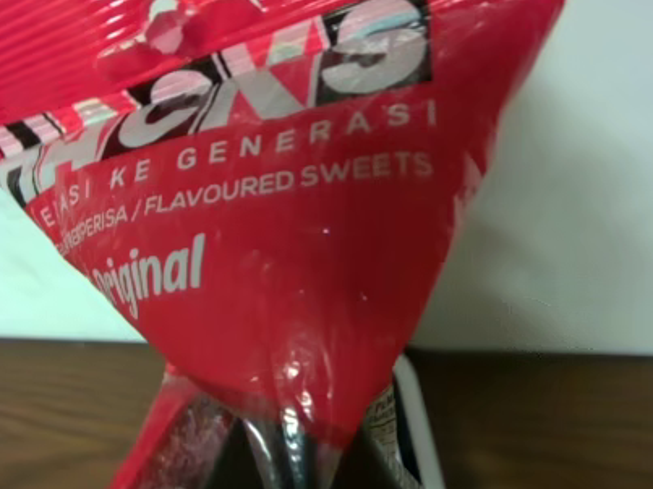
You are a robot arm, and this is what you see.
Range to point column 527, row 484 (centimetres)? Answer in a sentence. From the lens, point column 527, row 484 is about 27.0 cm away.
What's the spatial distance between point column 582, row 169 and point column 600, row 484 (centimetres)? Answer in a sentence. A string stretched from point column 582, row 169 to point column 600, row 484 would measure 16.8 cm.
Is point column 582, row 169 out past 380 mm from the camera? no
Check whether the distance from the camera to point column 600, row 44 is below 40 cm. yes
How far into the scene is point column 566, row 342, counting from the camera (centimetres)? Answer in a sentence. From the viewpoint of this photo, point column 566, row 342 is 29.8 cm away.
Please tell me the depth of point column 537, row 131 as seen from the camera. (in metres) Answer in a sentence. The z-distance from the camera to point column 537, row 131 is 0.181 m.
